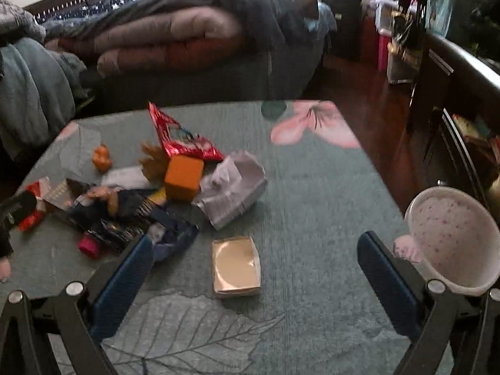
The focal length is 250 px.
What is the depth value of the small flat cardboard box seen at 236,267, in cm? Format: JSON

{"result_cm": 19.2}

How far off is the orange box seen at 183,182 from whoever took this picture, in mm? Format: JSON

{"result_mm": 245}

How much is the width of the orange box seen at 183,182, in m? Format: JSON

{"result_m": 0.038}

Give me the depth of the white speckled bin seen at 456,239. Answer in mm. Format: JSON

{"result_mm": 390}

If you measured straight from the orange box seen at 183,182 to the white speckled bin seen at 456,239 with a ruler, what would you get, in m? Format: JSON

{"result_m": 0.539}

